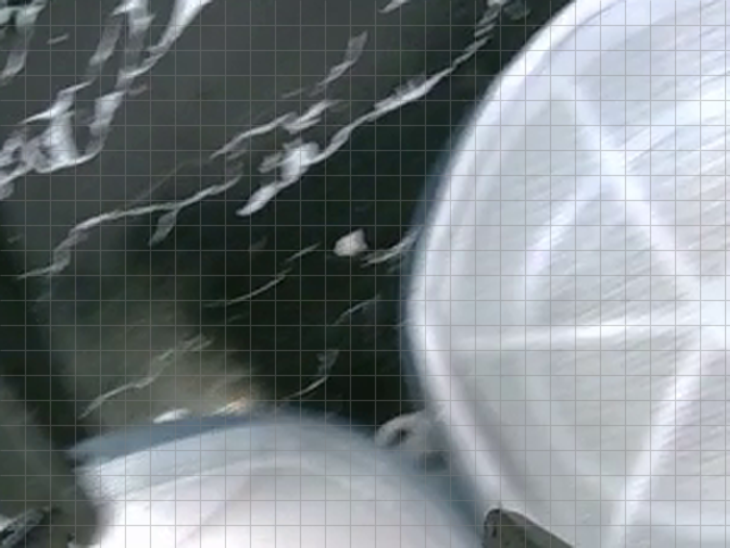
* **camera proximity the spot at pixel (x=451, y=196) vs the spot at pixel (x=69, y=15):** the spot at pixel (x=451, y=196)
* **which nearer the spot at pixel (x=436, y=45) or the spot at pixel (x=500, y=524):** the spot at pixel (x=500, y=524)
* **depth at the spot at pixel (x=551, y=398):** 23.8 cm
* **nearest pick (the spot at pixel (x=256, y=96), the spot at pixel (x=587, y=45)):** the spot at pixel (x=587, y=45)
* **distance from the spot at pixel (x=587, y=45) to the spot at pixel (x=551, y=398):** 8.8 cm
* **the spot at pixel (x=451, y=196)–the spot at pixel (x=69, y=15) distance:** 15.3 cm
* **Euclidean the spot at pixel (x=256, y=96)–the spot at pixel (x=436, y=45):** 5.6 cm
